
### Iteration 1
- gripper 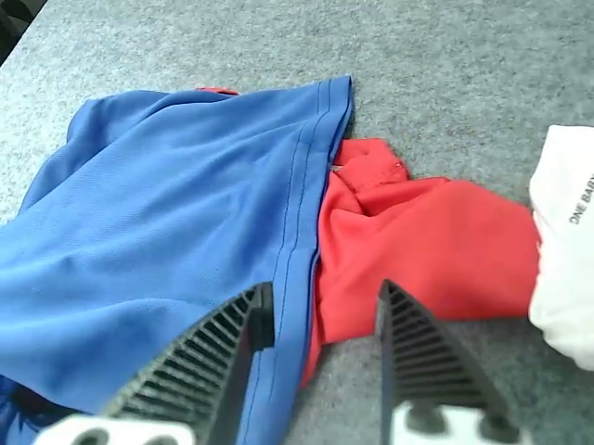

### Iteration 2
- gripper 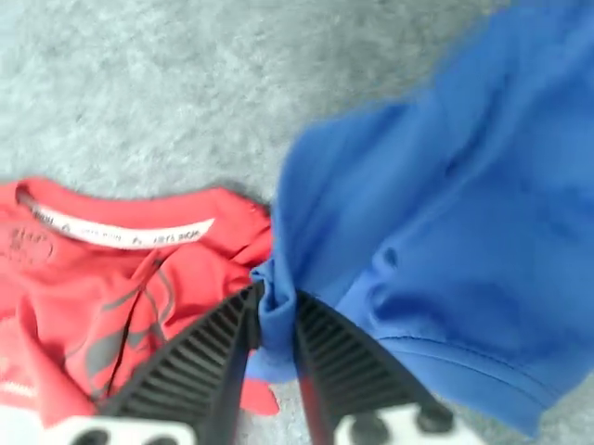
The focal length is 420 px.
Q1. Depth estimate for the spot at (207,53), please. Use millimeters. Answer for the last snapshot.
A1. 218 millimetres

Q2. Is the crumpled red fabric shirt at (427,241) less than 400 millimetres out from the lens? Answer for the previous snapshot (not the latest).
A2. Yep

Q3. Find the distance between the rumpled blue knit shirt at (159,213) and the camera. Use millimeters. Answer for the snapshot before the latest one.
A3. 222 millimetres

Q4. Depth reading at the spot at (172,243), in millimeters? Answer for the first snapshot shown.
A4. 213 millimetres

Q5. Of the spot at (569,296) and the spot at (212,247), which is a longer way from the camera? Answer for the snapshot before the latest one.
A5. The spot at (212,247)

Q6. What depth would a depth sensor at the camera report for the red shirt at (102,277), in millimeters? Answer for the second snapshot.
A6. 209 millimetres

